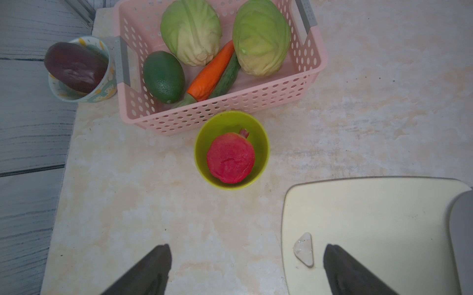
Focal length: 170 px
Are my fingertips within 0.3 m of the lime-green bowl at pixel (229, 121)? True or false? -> true
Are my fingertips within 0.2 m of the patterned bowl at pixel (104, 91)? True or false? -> false
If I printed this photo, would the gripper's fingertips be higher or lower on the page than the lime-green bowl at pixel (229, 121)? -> lower
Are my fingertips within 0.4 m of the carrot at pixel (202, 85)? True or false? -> true
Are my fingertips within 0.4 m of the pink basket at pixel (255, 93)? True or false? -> true
